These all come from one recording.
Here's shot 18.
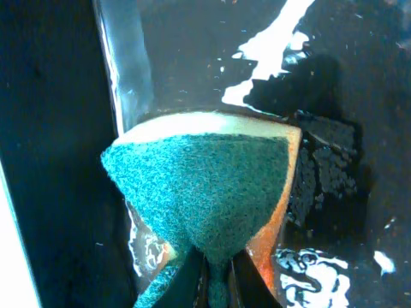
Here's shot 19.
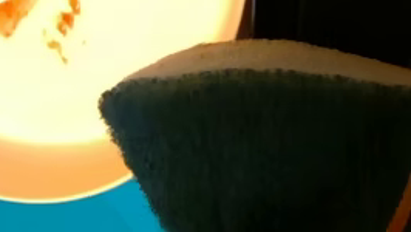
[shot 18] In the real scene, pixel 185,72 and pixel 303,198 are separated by 6.0 centimetres, point to point.
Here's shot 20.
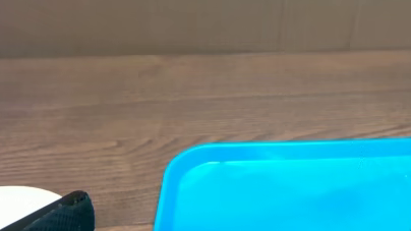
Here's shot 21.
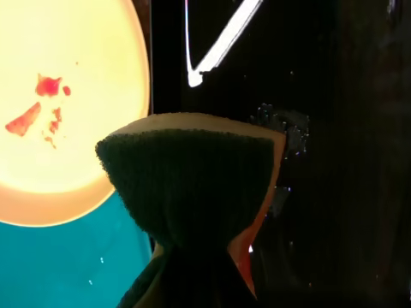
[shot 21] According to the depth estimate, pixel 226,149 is 8.2 centimetres from the camera.
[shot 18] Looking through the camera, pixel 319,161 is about 9.0 centimetres away.
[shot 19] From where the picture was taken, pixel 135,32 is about 18.3 centimetres away.
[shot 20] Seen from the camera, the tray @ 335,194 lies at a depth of 31.2 centimetres.
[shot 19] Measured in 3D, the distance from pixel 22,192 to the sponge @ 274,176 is 14.7 centimetres.
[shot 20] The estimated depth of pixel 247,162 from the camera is 35.7 centimetres.
